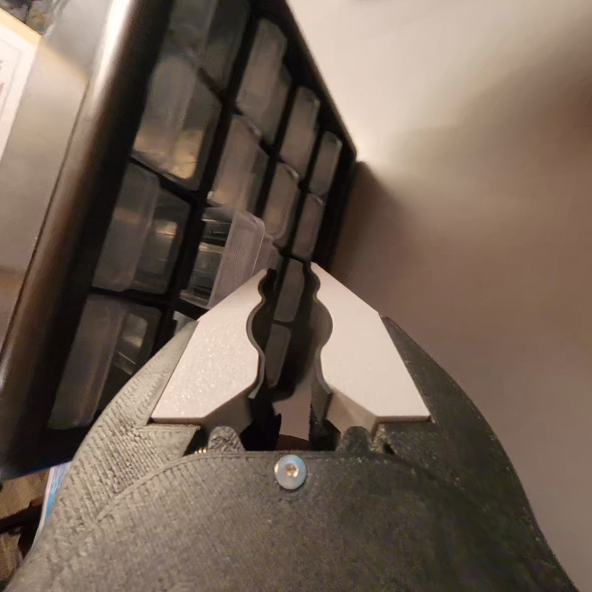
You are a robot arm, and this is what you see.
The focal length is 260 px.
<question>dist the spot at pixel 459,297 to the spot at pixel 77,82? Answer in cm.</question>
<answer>26.2 cm</answer>
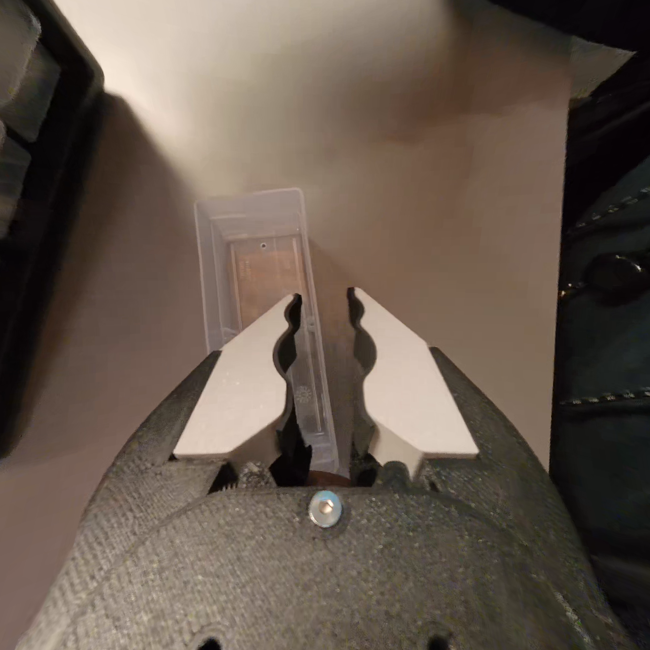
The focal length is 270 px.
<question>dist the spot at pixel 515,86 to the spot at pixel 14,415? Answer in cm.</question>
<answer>40.4 cm</answer>
